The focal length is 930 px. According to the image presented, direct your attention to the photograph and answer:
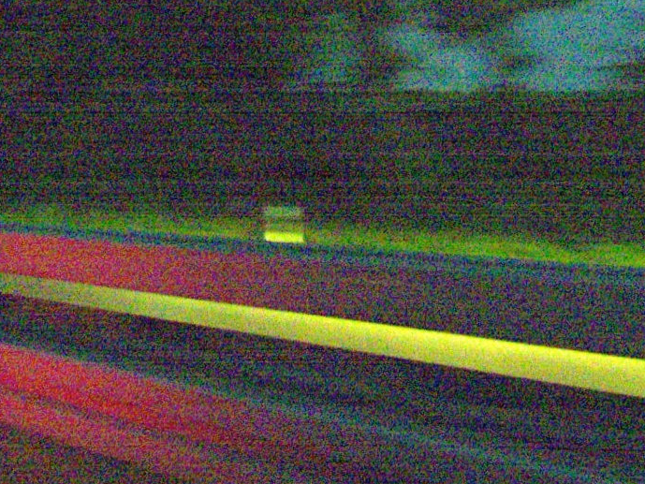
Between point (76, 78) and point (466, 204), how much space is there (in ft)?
50.6

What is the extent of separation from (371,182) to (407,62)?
2.59 meters

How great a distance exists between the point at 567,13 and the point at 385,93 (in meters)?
4.05

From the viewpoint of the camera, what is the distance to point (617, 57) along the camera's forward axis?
17760mm

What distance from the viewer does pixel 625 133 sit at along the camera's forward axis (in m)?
18.0

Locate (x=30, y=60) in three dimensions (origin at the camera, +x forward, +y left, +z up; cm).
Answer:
(2548, 816, 491)

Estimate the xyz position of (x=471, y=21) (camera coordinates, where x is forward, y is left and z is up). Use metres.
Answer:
(18.10, -2.93, 4.22)

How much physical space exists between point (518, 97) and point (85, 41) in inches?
576

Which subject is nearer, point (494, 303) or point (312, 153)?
point (494, 303)

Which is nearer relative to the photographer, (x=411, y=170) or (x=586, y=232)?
(x=586, y=232)

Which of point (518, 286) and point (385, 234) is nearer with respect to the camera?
point (518, 286)

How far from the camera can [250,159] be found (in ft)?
78.3

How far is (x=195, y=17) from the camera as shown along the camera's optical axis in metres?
23.3

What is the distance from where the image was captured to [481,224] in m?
18.1

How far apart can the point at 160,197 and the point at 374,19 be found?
870 centimetres

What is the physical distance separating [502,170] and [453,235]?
65.5 inches

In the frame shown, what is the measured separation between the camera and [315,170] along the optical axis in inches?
929

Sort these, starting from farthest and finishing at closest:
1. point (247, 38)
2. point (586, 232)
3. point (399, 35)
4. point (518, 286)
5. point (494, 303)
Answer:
point (247, 38) > point (399, 35) > point (586, 232) > point (518, 286) > point (494, 303)

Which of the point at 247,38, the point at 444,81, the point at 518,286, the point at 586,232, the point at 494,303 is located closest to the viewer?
the point at 494,303

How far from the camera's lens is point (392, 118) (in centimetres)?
1970

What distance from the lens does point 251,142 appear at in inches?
891

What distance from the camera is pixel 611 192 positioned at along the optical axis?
1711 centimetres

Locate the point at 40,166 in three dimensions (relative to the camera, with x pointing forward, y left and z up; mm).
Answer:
(28665, 8750, 2296)
